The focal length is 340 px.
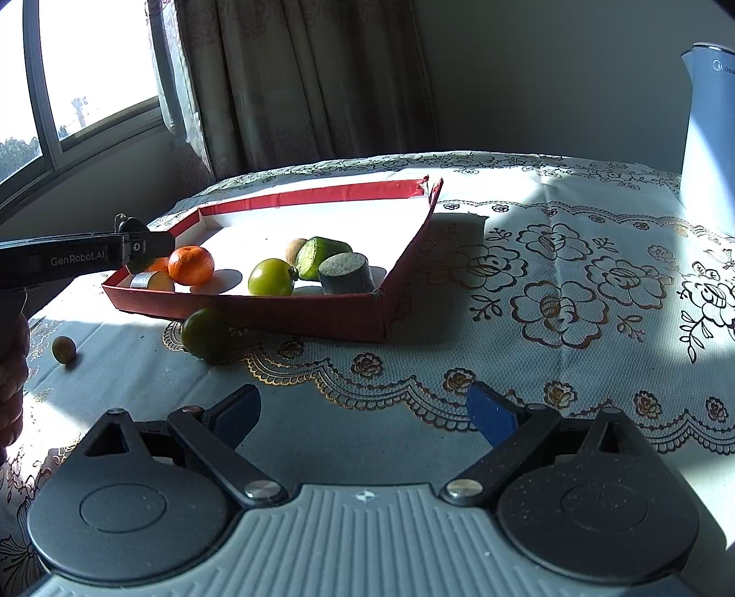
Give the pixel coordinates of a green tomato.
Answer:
(271, 277)

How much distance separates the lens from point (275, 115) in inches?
30.46

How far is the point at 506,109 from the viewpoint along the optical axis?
965mm

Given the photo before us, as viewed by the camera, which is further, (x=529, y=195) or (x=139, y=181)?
(x=139, y=181)

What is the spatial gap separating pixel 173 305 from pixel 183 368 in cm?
6.2

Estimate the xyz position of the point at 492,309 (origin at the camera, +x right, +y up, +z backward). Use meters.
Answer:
(0.080, -0.002, -0.204)

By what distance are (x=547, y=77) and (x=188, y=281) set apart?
1.158 meters

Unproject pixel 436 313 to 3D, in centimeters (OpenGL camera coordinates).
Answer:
(4.5, -0.5, -21.2)

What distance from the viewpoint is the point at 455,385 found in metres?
0.164

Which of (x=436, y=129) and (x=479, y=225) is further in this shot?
(x=436, y=129)

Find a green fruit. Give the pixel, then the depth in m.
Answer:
(203, 331), 0.203 m

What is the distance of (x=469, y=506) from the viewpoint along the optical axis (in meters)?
0.053

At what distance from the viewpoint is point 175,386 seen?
199 mm

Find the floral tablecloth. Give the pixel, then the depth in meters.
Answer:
(551,298), 0.200 meters

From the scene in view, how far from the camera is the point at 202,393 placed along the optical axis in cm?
19.1

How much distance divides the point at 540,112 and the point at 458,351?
110.7 centimetres

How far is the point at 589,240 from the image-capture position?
24.8 centimetres

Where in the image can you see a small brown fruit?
(63,349)

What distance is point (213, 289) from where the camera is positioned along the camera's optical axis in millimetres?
292

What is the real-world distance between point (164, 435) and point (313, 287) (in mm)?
189

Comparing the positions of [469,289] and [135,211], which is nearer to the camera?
[469,289]
